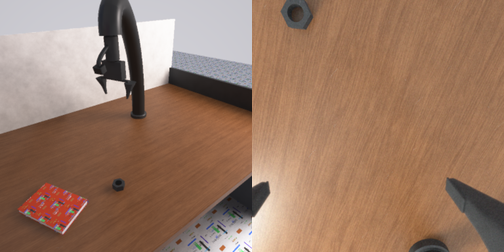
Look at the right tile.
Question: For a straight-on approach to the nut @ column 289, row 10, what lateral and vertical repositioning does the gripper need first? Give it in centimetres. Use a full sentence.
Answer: The alignment correction needed for the nut @ column 289, row 10 in the gripper's own frame is 10.0 cm left and 13.6 cm up.

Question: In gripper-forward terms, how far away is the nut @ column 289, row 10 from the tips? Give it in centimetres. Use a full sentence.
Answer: The forward offset of the nut @ column 289, row 10 from the gripper's fingertips along the gripper's axis is 26.0 cm.

